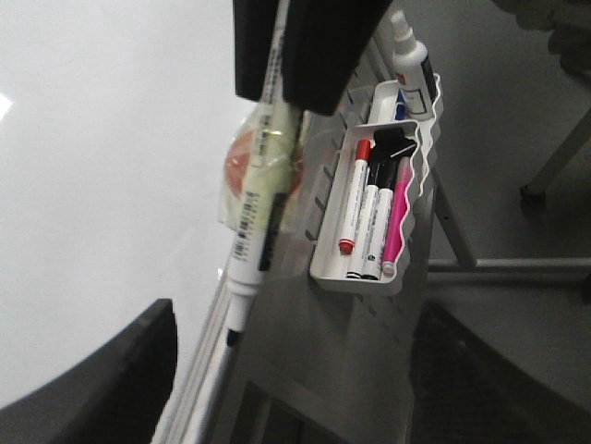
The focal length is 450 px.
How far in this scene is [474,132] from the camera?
1.34 m

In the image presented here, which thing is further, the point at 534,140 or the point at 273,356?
the point at 534,140

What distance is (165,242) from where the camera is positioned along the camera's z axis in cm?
26.9

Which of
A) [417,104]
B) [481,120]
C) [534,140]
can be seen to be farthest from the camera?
[481,120]

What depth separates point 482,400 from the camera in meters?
0.08

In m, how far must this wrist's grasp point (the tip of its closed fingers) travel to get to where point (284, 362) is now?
0.29

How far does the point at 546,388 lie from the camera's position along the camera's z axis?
80 millimetres

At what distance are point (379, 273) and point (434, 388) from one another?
1.066ft

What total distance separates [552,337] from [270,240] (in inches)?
38.65

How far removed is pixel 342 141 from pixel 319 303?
0.649ft

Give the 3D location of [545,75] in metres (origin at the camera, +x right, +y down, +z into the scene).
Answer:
(0.726, -0.373, 1.340)

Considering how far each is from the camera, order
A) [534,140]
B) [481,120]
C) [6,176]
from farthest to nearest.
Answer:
[481,120], [534,140], [6,176]

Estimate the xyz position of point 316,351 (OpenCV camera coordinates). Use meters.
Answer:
(0.019, 0.140, 0.433)

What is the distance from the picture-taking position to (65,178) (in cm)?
26.6

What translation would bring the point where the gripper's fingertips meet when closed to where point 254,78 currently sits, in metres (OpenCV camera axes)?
(-0.019, -0.090, 0.093)

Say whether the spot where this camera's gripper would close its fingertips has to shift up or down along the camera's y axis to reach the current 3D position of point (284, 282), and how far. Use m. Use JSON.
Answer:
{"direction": "down", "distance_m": 0.038}

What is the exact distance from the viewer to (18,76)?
28.4 centimetres

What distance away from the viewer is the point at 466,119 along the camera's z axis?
1378mm

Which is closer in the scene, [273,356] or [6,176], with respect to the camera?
[6,176]

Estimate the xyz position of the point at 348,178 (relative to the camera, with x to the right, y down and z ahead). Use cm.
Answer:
(5.8, -2.7, 50.6)

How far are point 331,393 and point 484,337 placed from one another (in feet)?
2.25

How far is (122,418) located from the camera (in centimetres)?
8.2

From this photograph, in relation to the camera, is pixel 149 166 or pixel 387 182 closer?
pixel 149 166

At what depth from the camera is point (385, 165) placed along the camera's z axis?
0.50m

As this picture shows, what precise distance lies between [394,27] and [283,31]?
41.6cm

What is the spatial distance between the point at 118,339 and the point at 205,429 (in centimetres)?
17.2

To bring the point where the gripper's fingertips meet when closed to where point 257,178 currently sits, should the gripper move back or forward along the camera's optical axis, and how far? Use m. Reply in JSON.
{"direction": "forward", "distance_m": 0.046}
